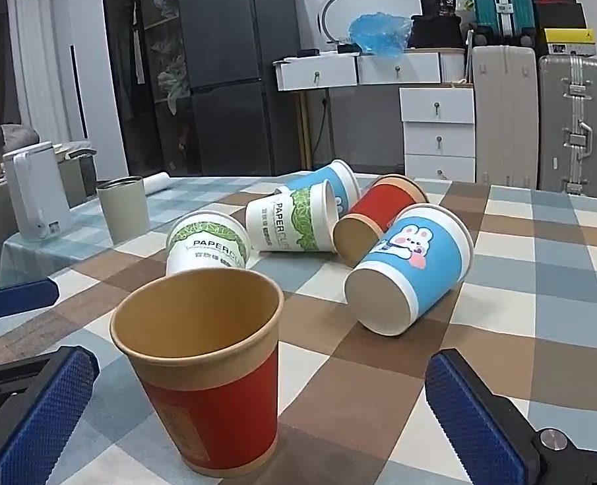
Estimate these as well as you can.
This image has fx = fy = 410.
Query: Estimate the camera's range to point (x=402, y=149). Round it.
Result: 11 feet or so.
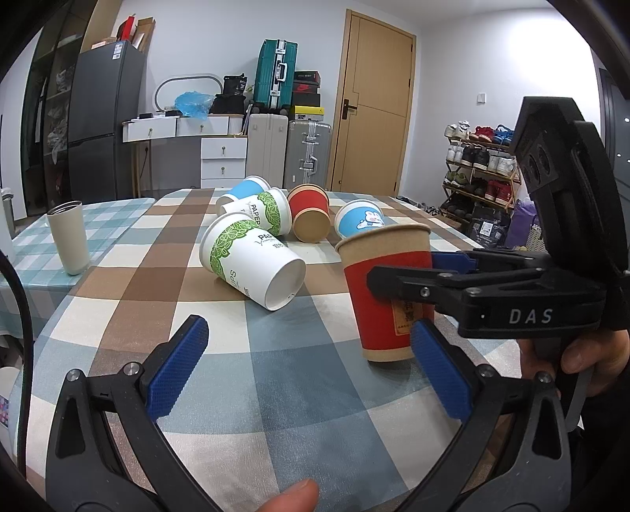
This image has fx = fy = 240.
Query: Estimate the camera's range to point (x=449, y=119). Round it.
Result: 8 feet or so.
